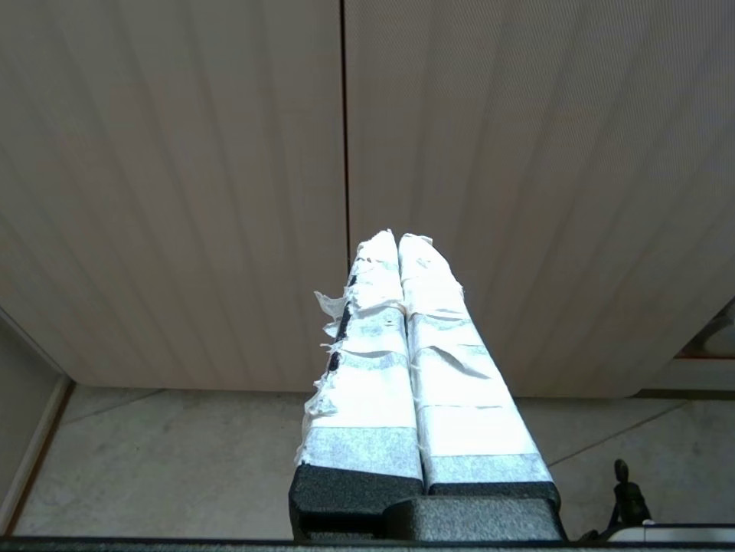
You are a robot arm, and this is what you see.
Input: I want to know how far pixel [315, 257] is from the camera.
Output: approximately 48.7 centimetres
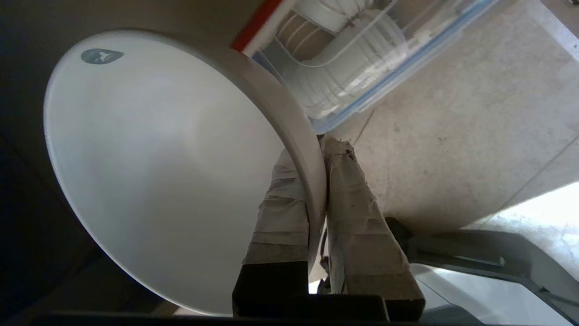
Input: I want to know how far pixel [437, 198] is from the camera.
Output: approximately 65.6 centimetres
